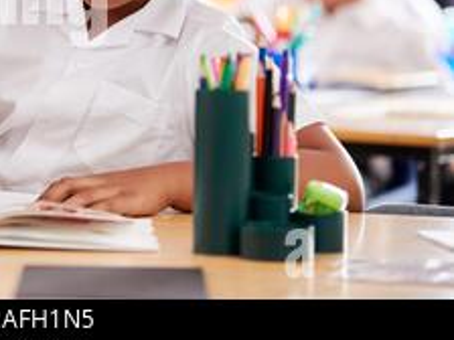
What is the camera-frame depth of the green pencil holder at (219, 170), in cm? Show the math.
Edge pixels: (222, 88), (220, 254)
True size across the line of sight ≈ 13.3 cm
Size in the image = sqrt((222 - 220)^2 + (254 - 88)^2) = 166 px
Focal length ≈ 2690 px
Distance = focal length * true size / size in the image = 2690 * 13.3 / 166 = 215.5 cm
